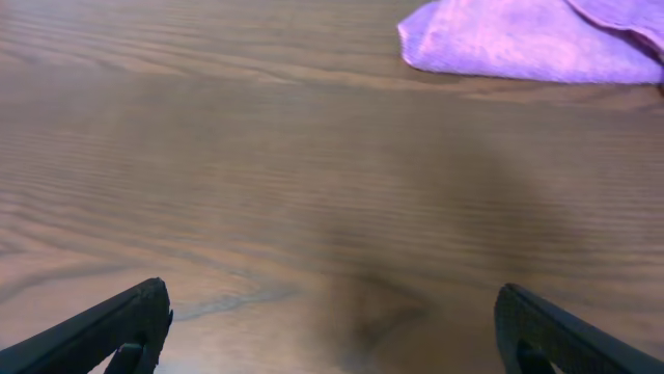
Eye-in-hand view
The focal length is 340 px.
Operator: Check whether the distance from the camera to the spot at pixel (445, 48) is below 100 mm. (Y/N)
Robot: N
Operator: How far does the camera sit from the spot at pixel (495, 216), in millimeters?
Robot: 229 mm or so.
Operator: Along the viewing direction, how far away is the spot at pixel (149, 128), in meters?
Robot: About 0.280 m.
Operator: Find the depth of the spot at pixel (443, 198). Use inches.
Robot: 9.3 in, roughly.
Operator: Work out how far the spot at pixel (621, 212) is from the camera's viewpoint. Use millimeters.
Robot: The depth is 227 mm.
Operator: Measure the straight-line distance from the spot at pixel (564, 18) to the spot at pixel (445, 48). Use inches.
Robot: Approximately 4.0 in.
